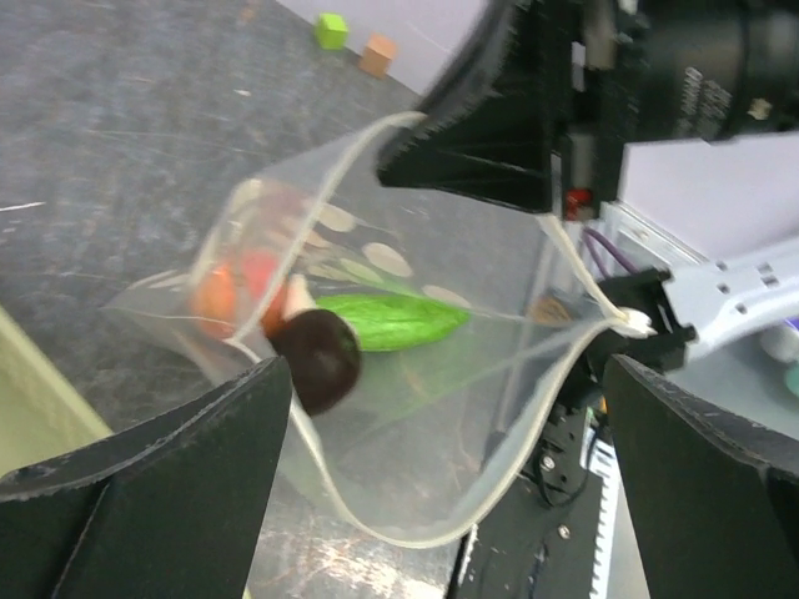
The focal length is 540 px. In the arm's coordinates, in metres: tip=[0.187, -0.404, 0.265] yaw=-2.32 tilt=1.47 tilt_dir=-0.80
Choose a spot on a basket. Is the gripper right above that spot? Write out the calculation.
Basket: pixel (6, 417)
Going straight down, the gripper lands at: (276, 528)
Gap right in the image ≈ -0.158 m
Gap up in the image ≈ 0.045 m
Image right, in the arm's axes = (cos(yaw), sin(yaw)) = (cos(-2.32), sin(-2.32)) = (-0.681, -0.732)
Image up, in the arm's axes = (-sin(yaw), cos(yaw)) = (0.732, -0.681)
Move = gap right * image right + gap up * image up = -0.158 * (-0.681, -0.732) + 0.045 * (0.732, -0.681) = (0.141, 0.085) m
New position = tip + move = (0.187, -0.404) + (0.141, 0.085) = (0.328, -0.319) m
Distance to move = sqrt(0.141^2 + 0.085^2) = 0.165 m
Lined up (within 0.02 m)? 0.165 >= 0.02, so no
